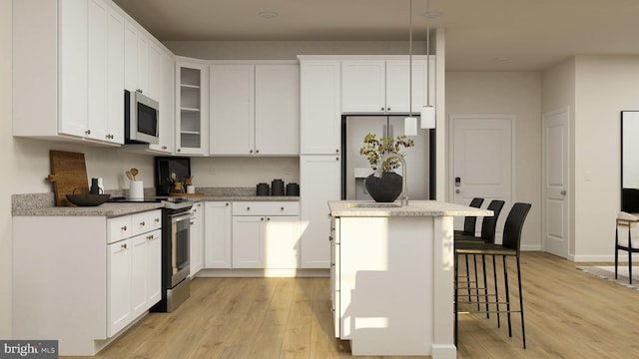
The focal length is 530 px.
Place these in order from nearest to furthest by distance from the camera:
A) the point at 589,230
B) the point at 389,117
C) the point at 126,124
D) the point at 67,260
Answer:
1. the point at 67,260
2. the point at 126,124
3. the point at 389,117
4. the point at 589,230

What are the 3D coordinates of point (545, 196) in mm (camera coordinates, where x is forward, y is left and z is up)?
(8094, -3424, -265)

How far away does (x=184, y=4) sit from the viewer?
5160 millimetres

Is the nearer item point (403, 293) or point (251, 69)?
point (403, 293)

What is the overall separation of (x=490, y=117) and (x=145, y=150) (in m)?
5.42

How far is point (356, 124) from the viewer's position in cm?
592

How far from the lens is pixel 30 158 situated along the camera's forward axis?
3.60m

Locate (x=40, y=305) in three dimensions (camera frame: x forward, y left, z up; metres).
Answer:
(3.30, 1.72, -0.78)

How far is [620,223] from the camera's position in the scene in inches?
225

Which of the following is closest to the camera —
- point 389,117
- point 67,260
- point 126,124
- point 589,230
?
point 67,260

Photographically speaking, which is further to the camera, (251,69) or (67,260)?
(251,69)

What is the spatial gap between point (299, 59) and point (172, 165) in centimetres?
193

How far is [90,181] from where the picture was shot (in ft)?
14.5

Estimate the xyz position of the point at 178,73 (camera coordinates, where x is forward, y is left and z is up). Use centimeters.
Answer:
(595, 157, 118)

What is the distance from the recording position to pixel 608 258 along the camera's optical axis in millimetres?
7199

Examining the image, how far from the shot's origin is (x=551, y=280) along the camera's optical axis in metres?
5.79

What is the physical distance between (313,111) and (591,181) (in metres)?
4.04

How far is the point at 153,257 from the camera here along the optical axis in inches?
165

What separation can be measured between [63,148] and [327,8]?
9.17 ft

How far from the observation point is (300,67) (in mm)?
6090

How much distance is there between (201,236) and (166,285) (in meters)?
1.49

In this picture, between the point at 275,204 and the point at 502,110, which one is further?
the point at 502,110

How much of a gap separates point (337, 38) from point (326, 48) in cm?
21
